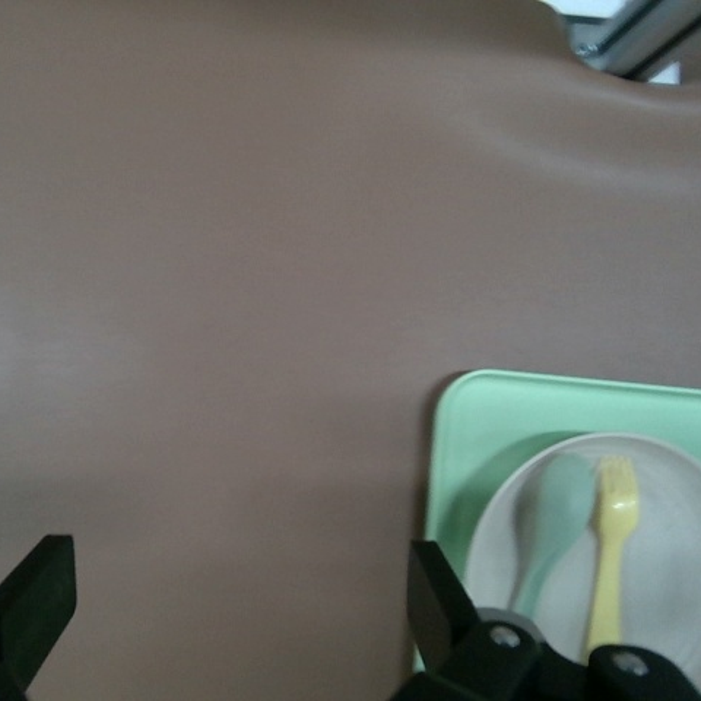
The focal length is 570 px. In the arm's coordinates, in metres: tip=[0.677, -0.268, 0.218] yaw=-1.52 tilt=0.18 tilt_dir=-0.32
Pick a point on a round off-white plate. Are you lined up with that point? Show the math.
Round off-white plate: pixel (679, 577)
Going straight down, the gripper lands at: (242, 477)
Gap right in the picture ≈ 0.295 m
Gap up in the picture ≈ -0.075 m
Picture right, in the arm's axes = (cos(yaw), sin(yaw)) = (cos(-1.52), sin(-1.52)) = (0.051, -0.999)
Picture up, in the arm's axes = (-sin(yaw), cos(yaw)) = (0.999, 0.051)
Move = gap right × picture right + gap up × picture up = 0.295 × (0.051, -0.999) + (-0.075) × (0.999, 0.051) = (-0.060, -0.299) m
New position = tip + move = (0.677, -0.268) + (-0.060, -0.299) = (0.617, -0.567) m
Length of the move = √((-0.060)² + (-0.299)²) = 0.305 m
Lined up (within 0.02 m)? 0.305 ≥ 0.02, so no
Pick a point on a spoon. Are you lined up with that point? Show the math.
Spoon: pixel (557, 503)
Going straight down, the gripper lands at: (242, 477)
Gap right in the picture ≈ 0.208 m
Gap up in the picture ≈ -0.022 m
Picture right, in the arm's axes = (cos(yaw), sin(yaw)) = (cos(-1.52), sin(-1.52)) = (0.051, -0.999)
Picture up, in the arm's axes = (-sin(yaw), cos(yaw)) = (0.999, 0.051)
Move = gap right × picture right + gap up × picture up = 0.208 × (0.051, -0.999) + (-0.022) × (0.999, 0.051) = (-0.011, -0.209) m
New position = tip + move = (0.677, -0.268) + (-0.011, -0.209) = (0.666, -0.477) m
Length of the move = √((-0.011)² + (-0.209)²) = 0.209 m
Lined up (within 0.02 m)? 0.209 ≥ 0.02, so no
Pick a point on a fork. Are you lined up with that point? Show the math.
Fork: pixel (618, 495)
Going straight down, the gripper lands at: (242, 477)
Gap right in the picture ≈ 0.248 m
Gap up in the picture ≈ -0.018 m
Picture right, in the arm's axes = (cos(yaw), sin(yaw)) = (cos(-1.52), sin(-1.52)) = (0.051, -0.999)
Picture up, in the arm's axes = (-sin(yaw), cos(yaw)) = (0.999, 0.051)
Move = gap right × picture right + gap up × picture up = 0.248 × (0.051, -0.999) + (-0.018) × (0.999, 0.051) = (-0.005, -0.249) m
New position = tip + move = (0.677, -0.268) + (-0.005, -0.249) = (0.672, -0.517) m
Length of the move = √((-0.005)² + (-0.249)²) = 0.249 m
Lined up (within 0.02 m)? 0.249 ≥ 0.02, so no
